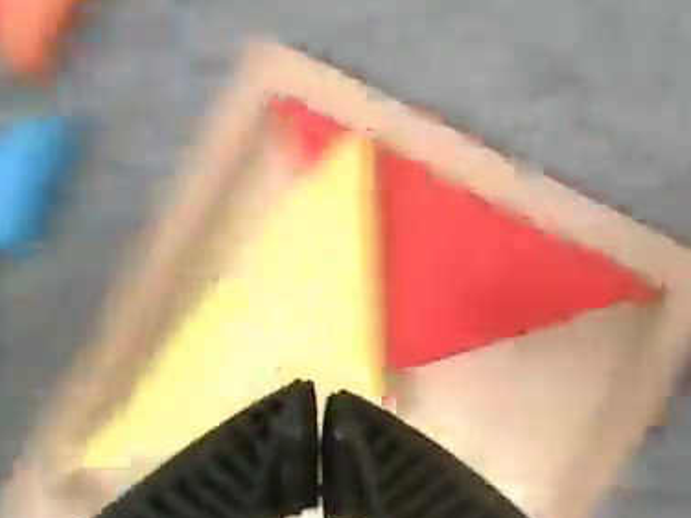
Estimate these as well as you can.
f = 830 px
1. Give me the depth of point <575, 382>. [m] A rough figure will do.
About 0.21 m.
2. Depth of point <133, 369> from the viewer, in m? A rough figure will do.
About 0.21 m.
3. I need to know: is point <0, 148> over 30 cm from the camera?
No.
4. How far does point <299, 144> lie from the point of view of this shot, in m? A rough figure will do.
About 0.21 m.
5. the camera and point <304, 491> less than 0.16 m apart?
Yes.
